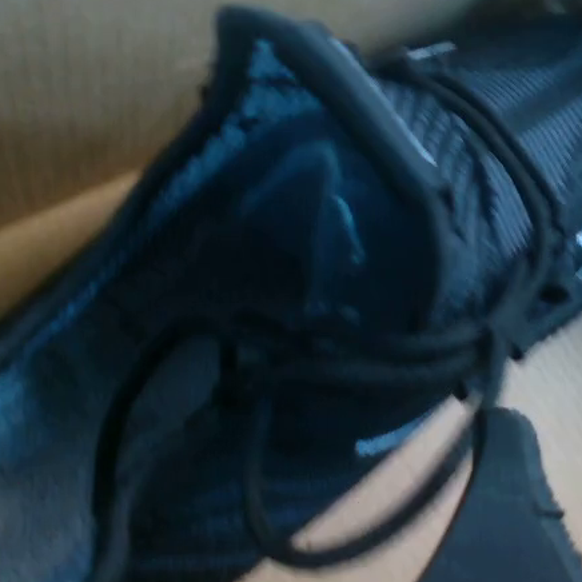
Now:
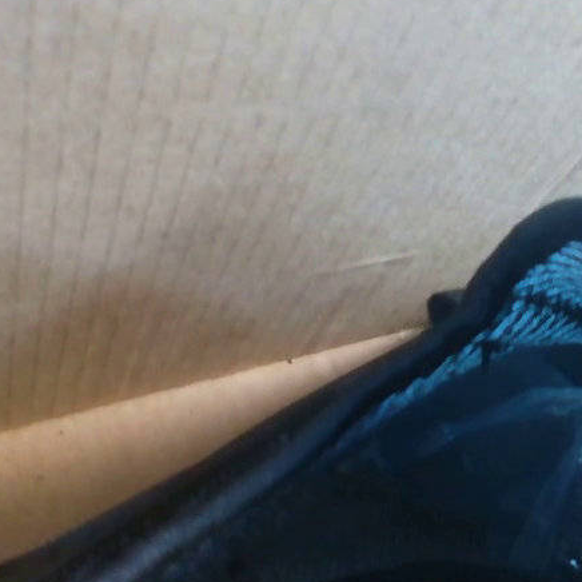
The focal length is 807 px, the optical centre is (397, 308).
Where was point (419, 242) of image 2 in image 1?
hidden
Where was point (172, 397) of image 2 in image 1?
[71, 208]
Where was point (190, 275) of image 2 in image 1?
[24, 107]
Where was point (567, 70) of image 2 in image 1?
out of view
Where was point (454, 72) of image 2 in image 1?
out of view
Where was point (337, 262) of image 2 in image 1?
[152, 72]
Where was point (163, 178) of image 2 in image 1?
out of view
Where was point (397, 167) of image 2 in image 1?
out of view
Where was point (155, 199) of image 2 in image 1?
out of view
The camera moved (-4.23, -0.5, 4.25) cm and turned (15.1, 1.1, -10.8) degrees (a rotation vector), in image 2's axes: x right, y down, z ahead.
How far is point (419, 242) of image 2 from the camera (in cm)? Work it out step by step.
In image 1: hidden, so can't triangulate
Depth ≈ 16.3 cm
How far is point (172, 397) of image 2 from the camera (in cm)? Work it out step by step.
In image 1: (71, 208)
Lens distortion: small
With the camera's turn undone = (71, 208) rotated by (-15.1, -1.1, 10.8) degrees = (60, 360)
Shift in x = 60 − 172 = -112 px
Pixels from centre = 60 − 397 = -337 px
Depth = (focal length × move right − pixels from centre × move ahead) ÷ shift = (807 × (-4.23) − (-337) × 4.25) ÷ (-112) = (-3413.61 − (-1432.25)) ÷ (-112) = -1981.36 ÷ (-112) = 17.7 cm
